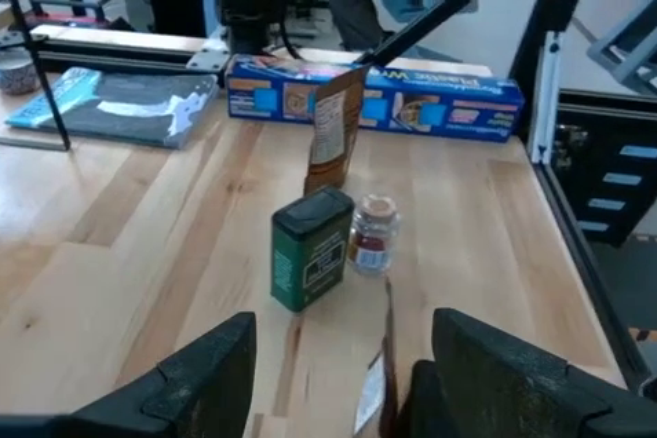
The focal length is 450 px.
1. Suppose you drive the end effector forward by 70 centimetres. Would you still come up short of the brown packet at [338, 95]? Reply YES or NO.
NO.
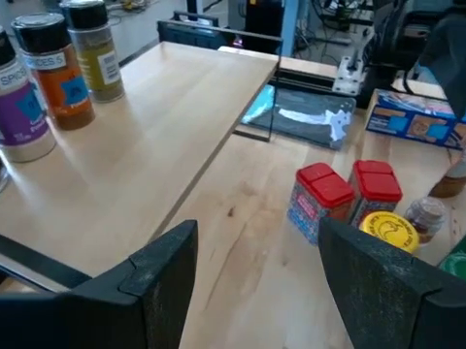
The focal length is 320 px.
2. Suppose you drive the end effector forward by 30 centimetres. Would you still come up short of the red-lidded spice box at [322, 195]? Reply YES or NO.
NO.
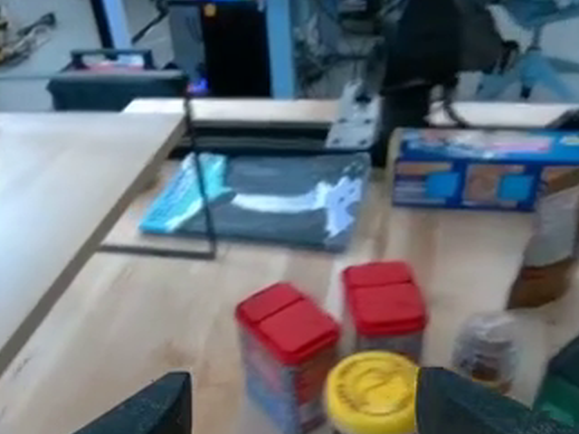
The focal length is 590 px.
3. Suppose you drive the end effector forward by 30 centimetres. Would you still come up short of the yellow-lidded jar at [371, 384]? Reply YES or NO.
NO.
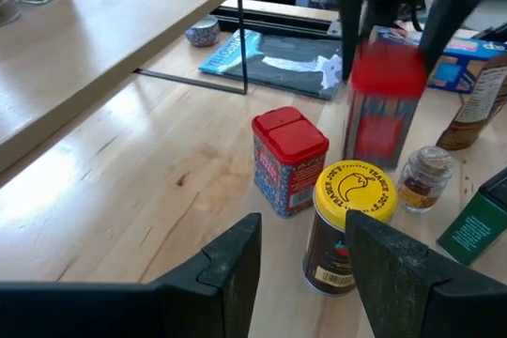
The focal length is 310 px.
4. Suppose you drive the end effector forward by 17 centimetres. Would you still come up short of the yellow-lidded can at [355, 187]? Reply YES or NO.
NO.
